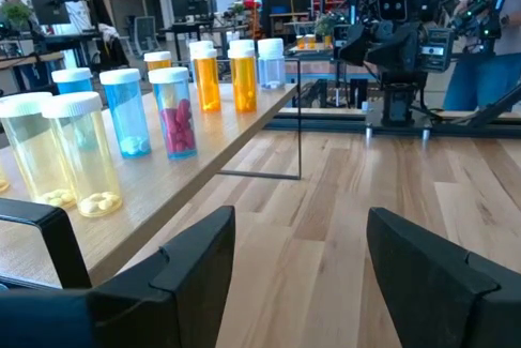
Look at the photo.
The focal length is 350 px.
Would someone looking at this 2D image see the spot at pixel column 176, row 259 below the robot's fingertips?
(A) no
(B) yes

B

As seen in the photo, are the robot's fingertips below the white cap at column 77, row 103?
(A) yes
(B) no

A

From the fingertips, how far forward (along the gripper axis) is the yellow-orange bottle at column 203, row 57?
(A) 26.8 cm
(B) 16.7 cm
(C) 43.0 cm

A

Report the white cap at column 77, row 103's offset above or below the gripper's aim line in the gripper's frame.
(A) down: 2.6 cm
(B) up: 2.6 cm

B

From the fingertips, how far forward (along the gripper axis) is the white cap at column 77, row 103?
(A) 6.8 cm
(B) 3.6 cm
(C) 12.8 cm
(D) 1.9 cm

A

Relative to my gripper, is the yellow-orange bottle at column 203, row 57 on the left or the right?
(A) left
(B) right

A

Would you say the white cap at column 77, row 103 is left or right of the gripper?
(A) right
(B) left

B

